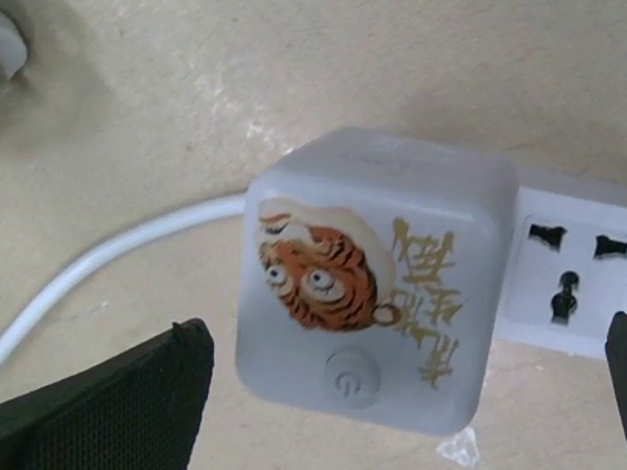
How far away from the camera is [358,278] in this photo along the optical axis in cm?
13.9

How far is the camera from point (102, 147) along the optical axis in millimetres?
256

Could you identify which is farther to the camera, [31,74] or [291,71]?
[31,74]

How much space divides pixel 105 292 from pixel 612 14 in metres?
0.208

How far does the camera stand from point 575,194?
18.1cm

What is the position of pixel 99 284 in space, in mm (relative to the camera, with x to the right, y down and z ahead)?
(-79, 19, 274)

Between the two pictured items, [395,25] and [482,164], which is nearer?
[482,164]

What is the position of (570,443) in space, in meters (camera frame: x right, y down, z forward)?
(0.094, 0.077, 0.231)

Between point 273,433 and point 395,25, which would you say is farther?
point 273,433

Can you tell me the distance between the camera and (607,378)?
8.65 inches

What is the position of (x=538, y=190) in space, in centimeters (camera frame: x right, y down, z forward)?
(6.4, -1.3, 18.0)

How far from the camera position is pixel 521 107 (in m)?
0.204

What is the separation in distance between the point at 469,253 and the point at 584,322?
0.256ft

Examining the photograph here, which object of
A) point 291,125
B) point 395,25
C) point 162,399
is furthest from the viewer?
point 291,125

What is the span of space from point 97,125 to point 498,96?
142mm

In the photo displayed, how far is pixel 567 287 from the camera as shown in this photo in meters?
0.186

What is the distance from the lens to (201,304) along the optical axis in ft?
0.861

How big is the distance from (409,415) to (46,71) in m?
0.184

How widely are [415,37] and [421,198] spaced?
0.311ft

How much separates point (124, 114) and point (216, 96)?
0.117 ft

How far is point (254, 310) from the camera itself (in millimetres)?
149

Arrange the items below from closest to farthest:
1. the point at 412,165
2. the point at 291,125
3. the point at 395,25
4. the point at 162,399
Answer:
the point at 162,399
the point at 412,165
the point at 395,25
the point at 291,125

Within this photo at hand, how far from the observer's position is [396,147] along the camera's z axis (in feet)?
0.548
